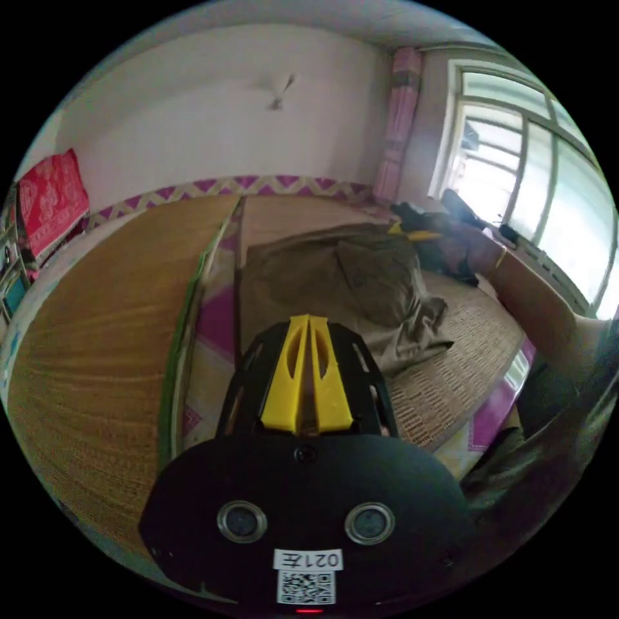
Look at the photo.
The picture puts the surface at (394, 195) at a depth of 1.7 m.
From the look of it, the surface at (269, 164) is 1.4 m from the camera.
Measured from the camera, the farther of the surface at (424, 190) and the surface at (255, 237) is the surface at (424, 190).
Ranking the surface at (248, 174) and the surface at (439, 286) by depth, the farther comes out as the surface at (248, 174).
